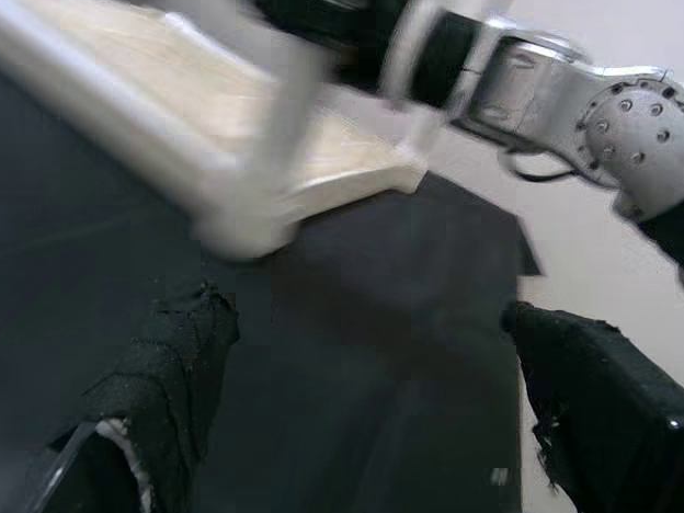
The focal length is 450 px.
[request] What's the range from the camera to the spot at pixel <138, 409>? In cm, please.
[reply] 6.3 cm
[request] Can you tell how far the spot at pixel <198, 292> is from the camera? In cm, please.
[reply] 9.0 cm
[request] The spot at pixel <467, 443> is how far from the camera? In cm, please.
[reply] 26.5 cm
[request] Depth check: which is nearer the camera, the spot at pixel <118, 121> or the spot at pixel <415, 33>?
[reply] the spot at pixel <415, 33>
[request] Please compare the spot at pixel <363, 57> and the spot at pixel <471, 337> and say which is nearer to the camera.
[reply] the spot at pixel <363, 57>
[request] If you measured straight from the spot at pixel <118, 121> to the spot at pixel <363, 57> with a ruler, what would you get? In cm, please.
[reply] 16.6 cm
